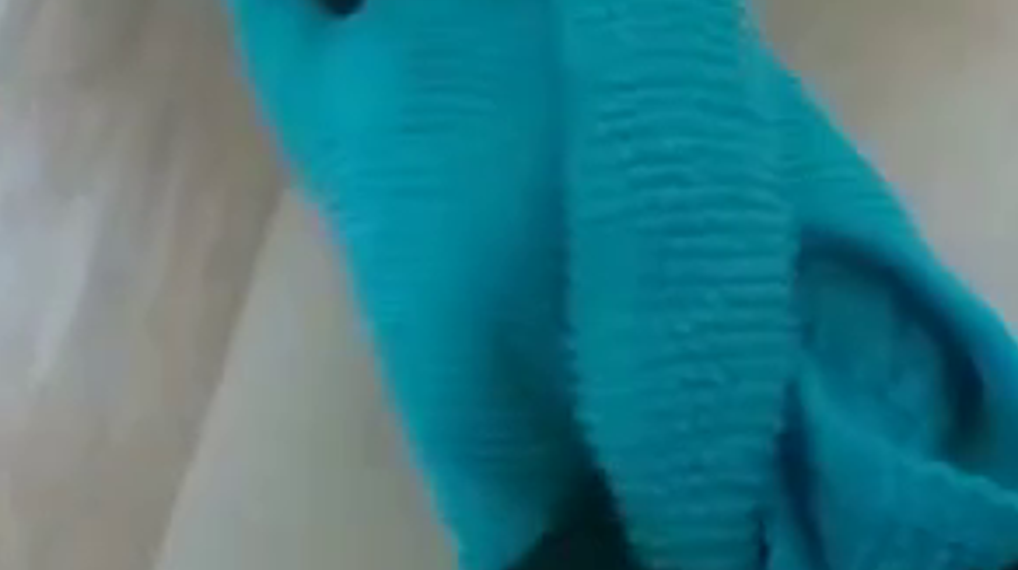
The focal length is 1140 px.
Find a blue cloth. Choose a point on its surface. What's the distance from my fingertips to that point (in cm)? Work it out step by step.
Where the fingertips would meet: at (763, 507), depth ~ 10.9 cm
Blue cloth: at (666, 309), depth ~ 8.3 cm
Ahead = object depth - fingertip depth = 8.3 - 10.9 = -2.6 cm
Right of the fingertips ~ -1.0 cm
Down from the fingertips ~ -1.9 cm
Distance = sqrt(ahead**2 + right**2 + down**2) = sqrt((-2.6)**2 + (-1.0)**2 + (-1.9)**2) = 3.4 cm
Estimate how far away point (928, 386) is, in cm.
9.3
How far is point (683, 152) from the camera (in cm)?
8.4
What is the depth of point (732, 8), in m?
0.088
